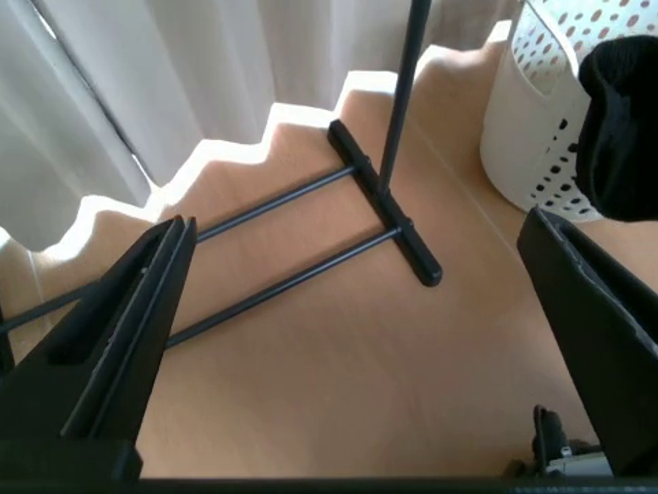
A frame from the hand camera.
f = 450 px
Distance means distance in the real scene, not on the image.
The spot at [314, 74] and the spot at [566, 395] are 74.1 cm apart.
The scene depth at the spot at [558, 125] is 65.9 cm.
In camera coordinates, the spot at [8, 157] has a depth of 69.1 cm.
From the look of it, the spot at [314, 74] is 88.4 cm from the camera.
Ranking the spot at [546, 148] and the spot at [628, 155] by depth, the farther comes out as the spot at [546, 148].
The distance between the lens and the spot at [566, 395] is 76.0 cm.
The spot at [501, 432] lies at roughly 73.5 cm from the camera.
